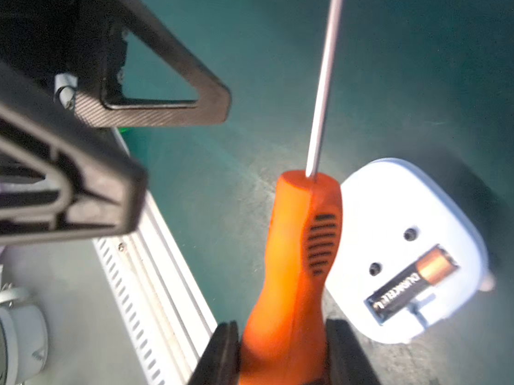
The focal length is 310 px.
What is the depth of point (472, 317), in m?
0.196
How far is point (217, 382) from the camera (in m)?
0.069
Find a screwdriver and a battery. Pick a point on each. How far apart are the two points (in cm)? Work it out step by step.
Screwdriver: pixel (292, 279), depth: about 7.6 cm
Battery: pixel (412, 283), depth: about 18.0 cm
Difference across the image: about 8.6 cm
Depth difference = 18.0 - 7.6 = 10.4 cm
Distance = sqrt(difference across the image^2 + depth difference^2) = sqrt(8.6^2 + 10.4^2) = 13.5 cm
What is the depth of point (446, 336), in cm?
20.2
